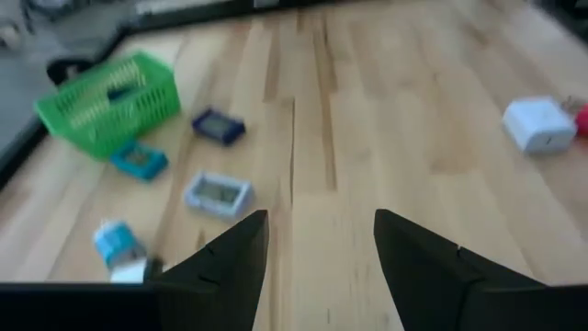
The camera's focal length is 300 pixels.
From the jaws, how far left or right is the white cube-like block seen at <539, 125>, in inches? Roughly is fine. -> Measured sideways from the fingers, the position of the white cube-like block seen at <539, 125> is 8 inches to the right.
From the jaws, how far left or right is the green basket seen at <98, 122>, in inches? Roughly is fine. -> Measured sideways from the fingers, the position of the green basket seen at <98, 122> is 9 inches to the left.
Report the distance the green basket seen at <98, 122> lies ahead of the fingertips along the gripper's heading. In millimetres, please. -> The along-axis distance from the fingertips to the green basket seen at <98, 122> works out to 237 millimetres.
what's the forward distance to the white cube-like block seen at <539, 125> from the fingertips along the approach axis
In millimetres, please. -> The forward distance from the fingertips along the gripper's pointing direction to the white cube-like block seen at <539, 125> is 157 millimetres.
